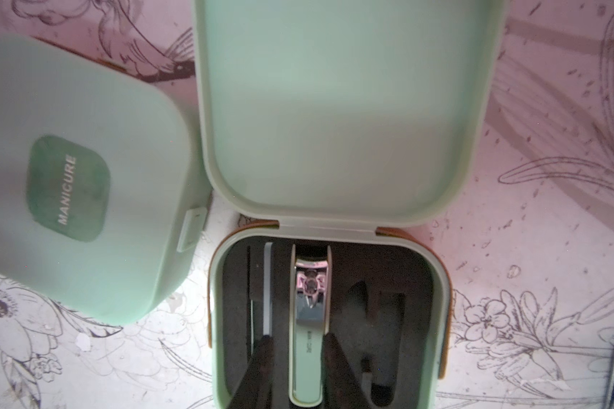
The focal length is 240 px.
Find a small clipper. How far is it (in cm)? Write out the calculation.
Position in the image: (311, 267)
Edge pixels: (306, 407), (311, 252)
Apparent span = sqrt((311 - 306)^2 + (407 - 252)^2) = 155 px
True span ≈ 6.5 cm
Distance from the camera = focal length * true span / apparent span = 240 * 6.5 / 155 = 10.1 cm
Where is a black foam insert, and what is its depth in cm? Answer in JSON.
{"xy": [383, 286], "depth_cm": 10.8}
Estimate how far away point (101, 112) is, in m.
0.101
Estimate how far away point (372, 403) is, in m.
0.116
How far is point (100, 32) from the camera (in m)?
0.124
